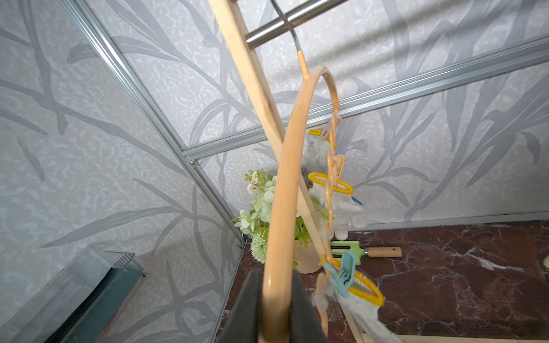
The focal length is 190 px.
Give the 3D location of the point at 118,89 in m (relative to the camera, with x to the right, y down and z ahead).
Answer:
(-0.382, -0.186, 0.473)

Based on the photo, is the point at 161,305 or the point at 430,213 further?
the point at 430,213

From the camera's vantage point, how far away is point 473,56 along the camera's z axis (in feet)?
1.13

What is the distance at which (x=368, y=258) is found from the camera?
1.754ft

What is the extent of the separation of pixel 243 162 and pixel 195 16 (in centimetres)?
34.2

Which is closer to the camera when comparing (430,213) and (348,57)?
(348,57)

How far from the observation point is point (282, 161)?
0.287 ft

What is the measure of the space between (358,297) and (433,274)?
0.40 m

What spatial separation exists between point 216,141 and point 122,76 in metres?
0.26

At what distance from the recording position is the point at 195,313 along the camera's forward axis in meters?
0.57

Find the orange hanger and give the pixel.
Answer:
(285, 166)

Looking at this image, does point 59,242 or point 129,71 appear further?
point 129,71

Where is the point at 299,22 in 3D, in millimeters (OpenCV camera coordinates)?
(16, -87, 121)

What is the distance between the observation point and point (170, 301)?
508 mm

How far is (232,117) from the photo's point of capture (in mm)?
510

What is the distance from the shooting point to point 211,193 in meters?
0.68

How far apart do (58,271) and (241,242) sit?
0.54 m

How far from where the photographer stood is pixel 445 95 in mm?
387
